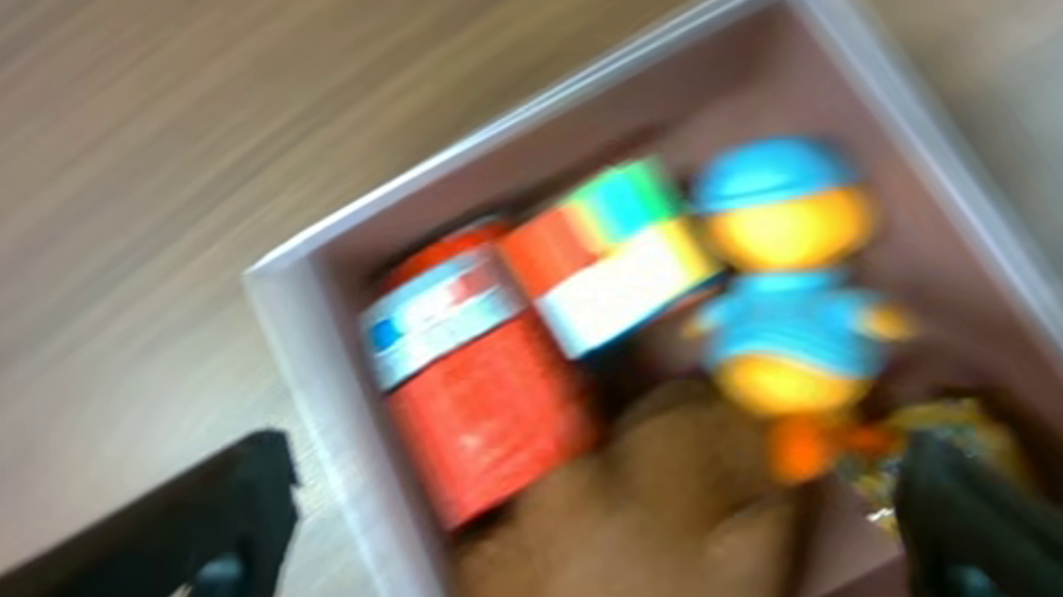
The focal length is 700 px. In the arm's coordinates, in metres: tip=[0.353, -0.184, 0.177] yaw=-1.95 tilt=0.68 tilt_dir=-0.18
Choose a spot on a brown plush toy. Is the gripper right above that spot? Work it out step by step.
Brown plush toy: pixel (662, 520)
Where the gripper would land: (656, 413)
Offset right in the picture ~ 0.001 m
Offset up in the picture ~ -0.031 m
Picture right, in the arm's axes = (cos(yaw), sin(yaw)) = (cos(-1.95), sin(-1.95)) = (-0.370, -0.929)
Picture up, in the arm's axes = (-sin(yaw), cos(yaw)) = (0.929, -0.370)
Move = offset right * picture right + offset up * picture up = 0.001 * (-0.370, -0.929) + (-0.031) * (0.929, -0.370) = (-0.029, 0.011) m
Target = tip + move = (0.353, -0.184) + (-0.029, 0.011) = (0.324, -0.173) m
Distance to move = sqrt((-0.029)**2 + 0.011**2) = 0.031 m
Lined up (within 0.02 m)? 0.031 >= 0.02, so no
